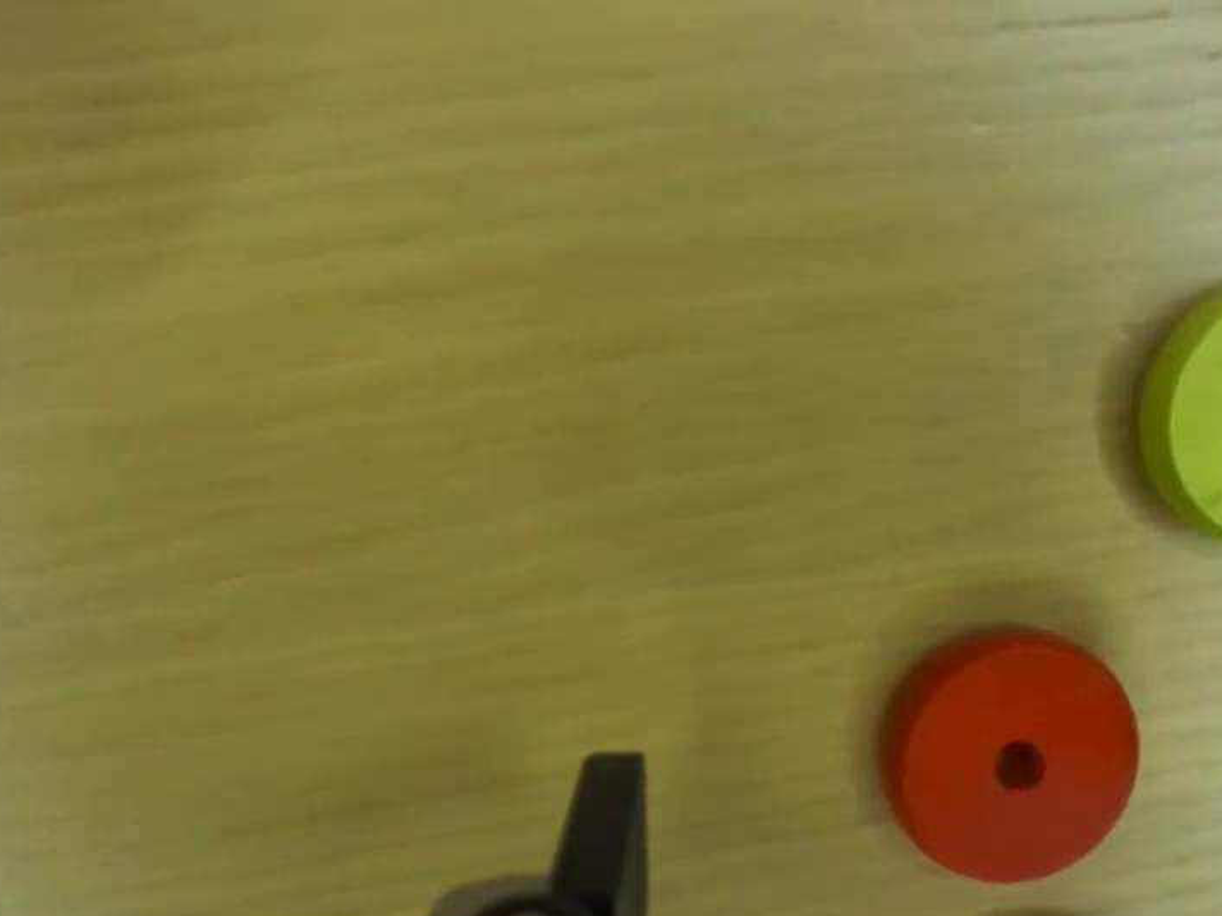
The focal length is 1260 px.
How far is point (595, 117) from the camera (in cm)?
16.0
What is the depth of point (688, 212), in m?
0.164
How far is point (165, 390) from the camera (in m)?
0.161
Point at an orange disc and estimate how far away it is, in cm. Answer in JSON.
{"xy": [1008, 727], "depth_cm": 17.8}
